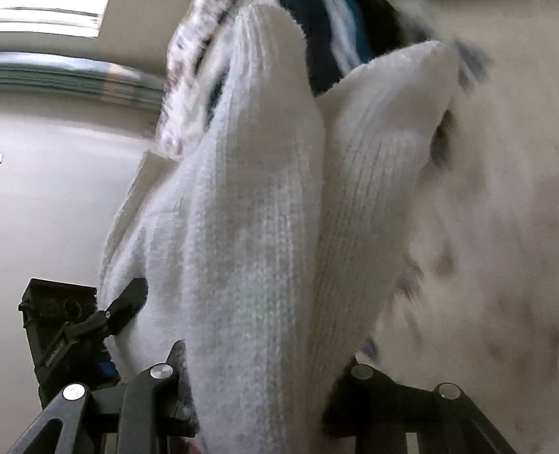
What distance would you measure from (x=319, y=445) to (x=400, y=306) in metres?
0.27

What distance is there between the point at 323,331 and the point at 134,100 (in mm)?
2190

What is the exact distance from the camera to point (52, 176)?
5.050 ft

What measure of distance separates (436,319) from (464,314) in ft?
0.11

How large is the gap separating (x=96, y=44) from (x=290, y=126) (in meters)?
2.12

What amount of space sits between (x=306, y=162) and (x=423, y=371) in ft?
0.98

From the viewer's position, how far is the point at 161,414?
0.206ft

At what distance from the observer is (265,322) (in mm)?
67

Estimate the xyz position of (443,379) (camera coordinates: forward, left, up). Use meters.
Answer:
(0.244, -0.176, -0.157)

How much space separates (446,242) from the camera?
0.890 feet

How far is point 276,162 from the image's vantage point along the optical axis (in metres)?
0.08

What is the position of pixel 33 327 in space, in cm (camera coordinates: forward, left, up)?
(19.0, 22.9, -9.3)

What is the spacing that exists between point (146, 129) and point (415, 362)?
2.41 m

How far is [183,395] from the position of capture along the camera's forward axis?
7.2cm

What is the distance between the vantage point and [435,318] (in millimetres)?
269

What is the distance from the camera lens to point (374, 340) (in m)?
0.33

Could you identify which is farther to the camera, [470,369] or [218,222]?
[470,369]

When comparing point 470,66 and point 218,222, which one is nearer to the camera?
point 218,222

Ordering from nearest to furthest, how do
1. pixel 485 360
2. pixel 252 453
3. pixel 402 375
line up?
pixel 252 453 < pixel 485 360 < pixel 402 375

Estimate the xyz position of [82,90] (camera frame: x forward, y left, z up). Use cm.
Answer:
(154.8, 134.7, 97.3)

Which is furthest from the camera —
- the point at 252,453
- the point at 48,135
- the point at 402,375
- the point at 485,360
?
the point at 48,135

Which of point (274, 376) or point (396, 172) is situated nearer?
point (274, 376)

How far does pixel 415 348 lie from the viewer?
0.28 meters
